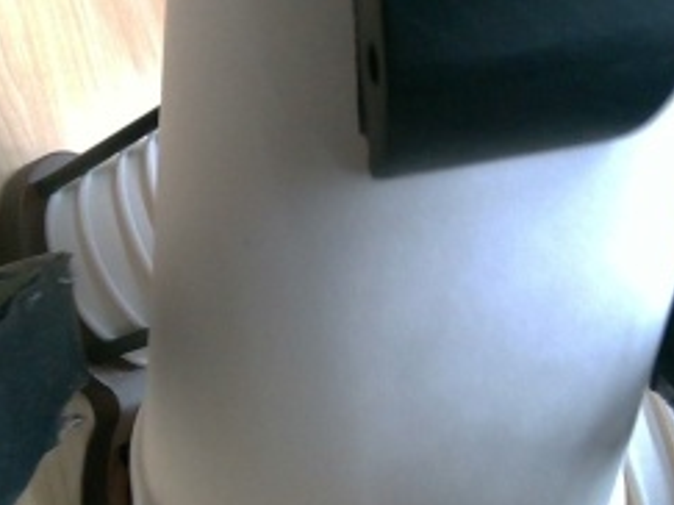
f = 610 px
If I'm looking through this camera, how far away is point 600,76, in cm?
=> 3.9 centimeters
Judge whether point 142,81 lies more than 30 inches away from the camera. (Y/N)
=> N
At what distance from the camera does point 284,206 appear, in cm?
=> 5.3 centimeters
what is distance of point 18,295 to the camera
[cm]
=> 7.3 centimeters
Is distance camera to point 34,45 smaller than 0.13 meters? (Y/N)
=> N
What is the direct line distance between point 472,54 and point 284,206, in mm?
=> 21 millimeters
